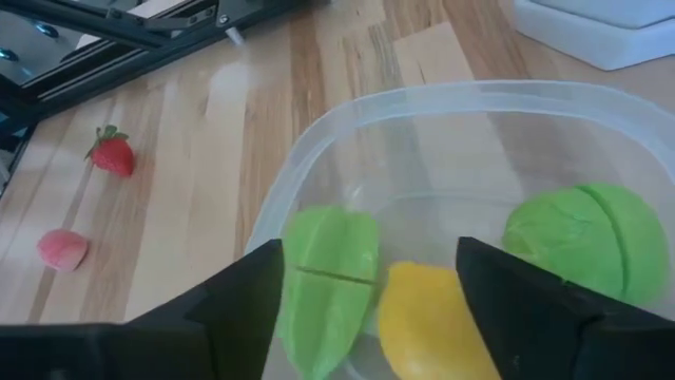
> What's the depth to pixel (583, 173)? Round it.
16 cm
> What's the depth to pixel (503, 119)? Round it.
20 cm
> What's the depth to pixel (151, 223)? Round it.
27 cm
> What's the depth to pixel (149, 300)? Round it.
23 cm
> What's the depth to pixel (148, 91)? Round it.
37 cm
> What's the depth to pixel (285, 77)? Round it.
29 cm
> What's the camera depth reading for pixel (206, 53)? Round it.
36 cm
